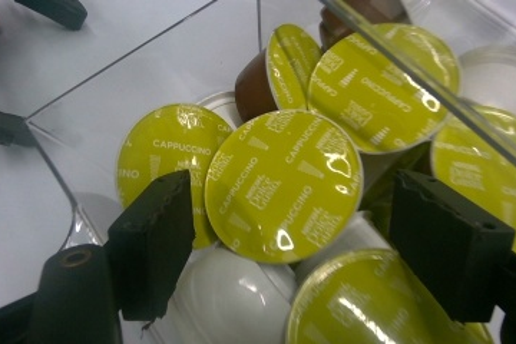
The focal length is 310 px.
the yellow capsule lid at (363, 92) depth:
11.7 cm.
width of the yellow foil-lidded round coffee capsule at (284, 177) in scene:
5.2 cm.
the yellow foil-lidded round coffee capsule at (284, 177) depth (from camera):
9.9 cm.
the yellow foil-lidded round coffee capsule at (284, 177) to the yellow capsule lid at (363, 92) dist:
4.8 cm.
